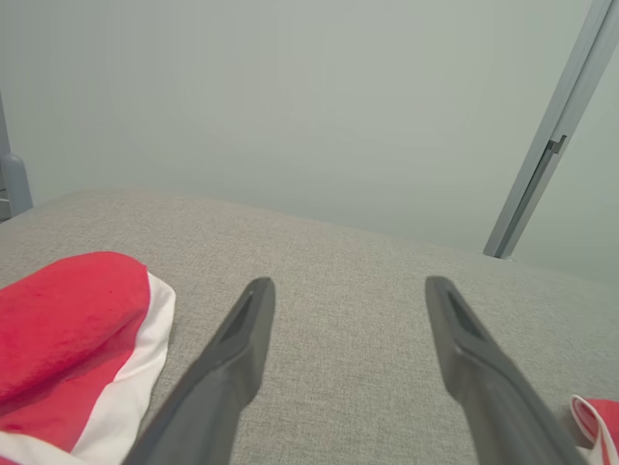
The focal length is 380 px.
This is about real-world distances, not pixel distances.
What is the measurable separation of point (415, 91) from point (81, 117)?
612 millimetres

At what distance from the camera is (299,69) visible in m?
0.672

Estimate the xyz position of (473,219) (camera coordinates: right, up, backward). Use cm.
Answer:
(33.1, 2.4, -75.2)

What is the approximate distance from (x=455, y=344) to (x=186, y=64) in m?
0.729

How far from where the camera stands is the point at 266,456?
201 millimetres

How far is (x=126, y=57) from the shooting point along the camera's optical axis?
2.300 ft

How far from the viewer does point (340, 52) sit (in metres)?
0.651

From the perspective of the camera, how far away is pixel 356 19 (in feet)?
2.053

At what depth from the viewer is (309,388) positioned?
238 mm

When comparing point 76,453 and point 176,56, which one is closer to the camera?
point 76,453

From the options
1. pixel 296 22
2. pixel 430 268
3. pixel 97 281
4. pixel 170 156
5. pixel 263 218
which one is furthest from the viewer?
pixel 170 156

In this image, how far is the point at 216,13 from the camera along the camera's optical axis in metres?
0.650

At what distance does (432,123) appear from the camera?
26.79 inches

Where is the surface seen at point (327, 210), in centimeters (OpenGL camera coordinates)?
(3.7, 4.2, -78.3)

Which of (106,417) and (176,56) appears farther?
(176,56)

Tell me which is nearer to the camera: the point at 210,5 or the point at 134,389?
the point at 134,389

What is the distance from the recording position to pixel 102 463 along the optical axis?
18.6 centimetres

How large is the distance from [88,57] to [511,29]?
0.721 metres

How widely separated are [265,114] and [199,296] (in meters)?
0.489

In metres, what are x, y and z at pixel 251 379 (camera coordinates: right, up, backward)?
(-0.012, -0.031, -0.083)

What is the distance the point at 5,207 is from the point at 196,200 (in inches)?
37.96

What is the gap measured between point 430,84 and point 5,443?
2.235 feet

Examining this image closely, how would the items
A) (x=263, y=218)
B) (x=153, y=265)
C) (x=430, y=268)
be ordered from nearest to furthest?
(x=153, y=265) < (x=430, y=268) < (x=263, y=218)
